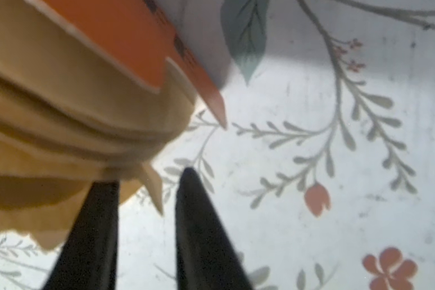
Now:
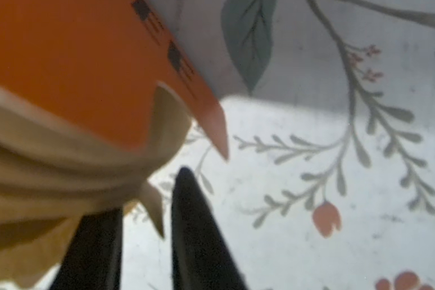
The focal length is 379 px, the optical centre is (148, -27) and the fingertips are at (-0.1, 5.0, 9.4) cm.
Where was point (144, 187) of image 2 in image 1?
[150, 167]
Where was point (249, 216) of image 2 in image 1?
[247, 197]
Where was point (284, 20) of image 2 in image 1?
[276, 16]
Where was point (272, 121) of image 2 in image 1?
[267, 108]
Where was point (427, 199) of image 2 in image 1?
[407, 179]
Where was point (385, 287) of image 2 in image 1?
[371, 262]
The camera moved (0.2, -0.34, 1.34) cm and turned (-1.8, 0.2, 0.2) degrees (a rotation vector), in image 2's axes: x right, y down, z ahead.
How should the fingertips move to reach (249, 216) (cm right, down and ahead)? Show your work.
Same point in image 1: (247, 197)
Lens distortion: small
Without the rotation = (247, 197) rotated by (1.8, -0.2, -0.2) degrees = (245, 181)
Shift in y = 181 - 216 = -35 px
Pixels from centre = 181 - (-27) = 208 px
Depth = (focal length * move down - pixels from centre * move ahead) / shift = (379 * (-0.34) - 208 * 1.34) / (-35) = (-128.86 - 278.72) / (-35) = -407.58 / (-35) = 11.6 cm
Right of the camera ≈ 3.2 cm
Down from the camera ≈ 6.9 cm
From the fingertips = (right, down, depth) - fingertips = (3.2, 6.9, 11.6) - (-0.1, 5.0, 9.4) = (3.3, 1.9, 2.2) cm
Between the fingers? no
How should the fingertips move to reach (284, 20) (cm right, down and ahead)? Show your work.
Same point in image 1: (276, 16)
Lens distortion: small
Without the rotation = (276, 16) rotated by (1.8, -0.2, -0.2) degrees = (274, 3)
Shift in y = 3 - 20 = -17 px
Pixels from centre = 3 - (-27) = 30 px
Depth = (focal length * move down - pixels from centre * move ahead) / shift = (379 * (-0.34) - 30 * 1.34) / (-17) = (-128.86 - 40.2) / (-17) = -169.06 / (-17) = 9.9 cm
Right of the camera = (x - centre x) * depth / focal length = (284 - 148) * 9.9 / 379 = 3.6 cm
Down from the camera = (y - centre y) * depth / focal length = (20 - (-27)) * 9.9 / 379 = 1.2 cm
From the fingertips = (right, down, depth) - fingertips = (3.6, 1.2, 9.9) - (-0.1, 5.0, 9.4) = (3.7, -3.8, 0.5) cm
Between the fingers? no
